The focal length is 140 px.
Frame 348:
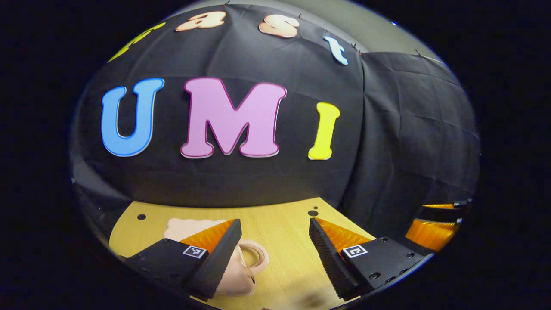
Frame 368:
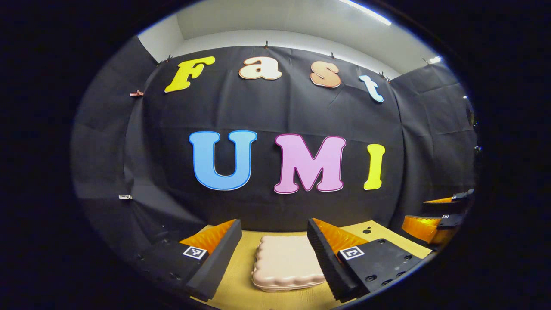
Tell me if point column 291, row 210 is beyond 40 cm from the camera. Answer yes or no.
yes

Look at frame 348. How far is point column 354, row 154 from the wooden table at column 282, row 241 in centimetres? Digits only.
71.7

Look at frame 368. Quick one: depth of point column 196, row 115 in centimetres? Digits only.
64.6

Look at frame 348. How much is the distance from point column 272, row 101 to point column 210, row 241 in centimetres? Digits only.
52.0

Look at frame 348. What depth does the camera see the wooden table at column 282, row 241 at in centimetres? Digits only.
46.3

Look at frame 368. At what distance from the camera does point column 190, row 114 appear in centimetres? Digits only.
64.1

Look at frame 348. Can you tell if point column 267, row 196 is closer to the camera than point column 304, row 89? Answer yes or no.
no

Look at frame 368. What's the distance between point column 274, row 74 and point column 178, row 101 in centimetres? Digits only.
61.9

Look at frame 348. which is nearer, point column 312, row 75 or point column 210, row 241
point column 210, row 241

